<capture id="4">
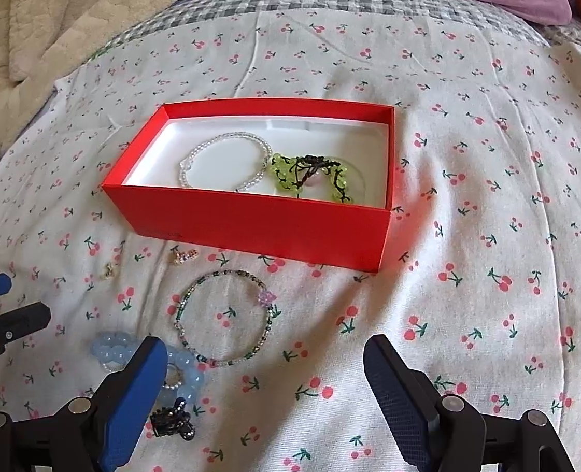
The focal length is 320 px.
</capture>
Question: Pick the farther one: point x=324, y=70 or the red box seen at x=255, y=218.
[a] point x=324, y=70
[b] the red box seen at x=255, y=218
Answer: a

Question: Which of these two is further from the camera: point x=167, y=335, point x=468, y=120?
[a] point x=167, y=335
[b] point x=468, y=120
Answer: b

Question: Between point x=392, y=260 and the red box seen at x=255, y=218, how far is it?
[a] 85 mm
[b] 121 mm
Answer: a

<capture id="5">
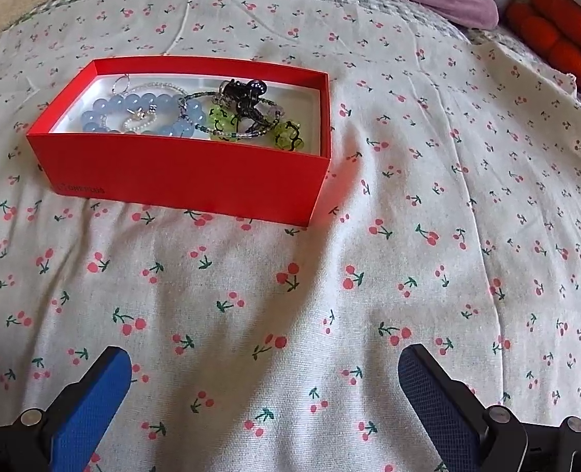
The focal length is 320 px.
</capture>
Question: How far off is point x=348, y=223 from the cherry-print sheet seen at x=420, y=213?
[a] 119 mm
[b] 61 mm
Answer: b

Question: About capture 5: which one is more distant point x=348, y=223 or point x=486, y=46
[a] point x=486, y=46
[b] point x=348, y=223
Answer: a

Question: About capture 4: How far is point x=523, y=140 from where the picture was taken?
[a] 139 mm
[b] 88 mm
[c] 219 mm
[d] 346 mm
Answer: c

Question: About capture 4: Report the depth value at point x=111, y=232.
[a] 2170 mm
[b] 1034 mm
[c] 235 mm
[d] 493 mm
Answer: c

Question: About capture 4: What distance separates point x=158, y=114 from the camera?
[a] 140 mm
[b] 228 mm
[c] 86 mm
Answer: b

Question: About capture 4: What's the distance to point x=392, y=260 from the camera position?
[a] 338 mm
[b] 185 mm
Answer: b

